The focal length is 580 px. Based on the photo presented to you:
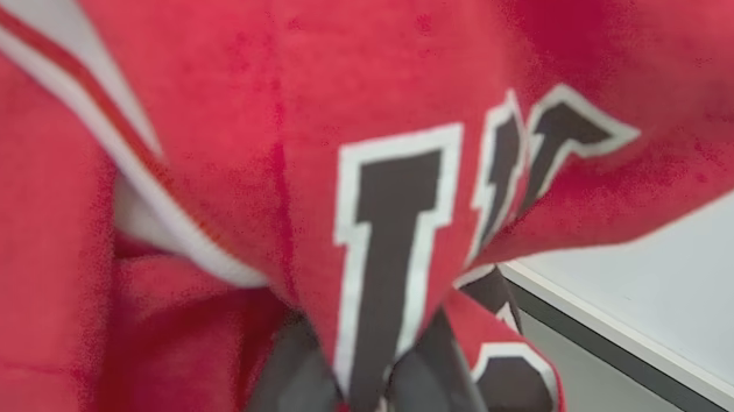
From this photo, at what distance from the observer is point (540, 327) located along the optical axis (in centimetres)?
75.6

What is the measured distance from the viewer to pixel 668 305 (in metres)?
0.64

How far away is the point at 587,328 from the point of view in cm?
74.9

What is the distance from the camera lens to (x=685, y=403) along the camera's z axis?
26.16 inches

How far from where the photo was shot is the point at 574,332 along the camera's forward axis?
75.0 centimetres
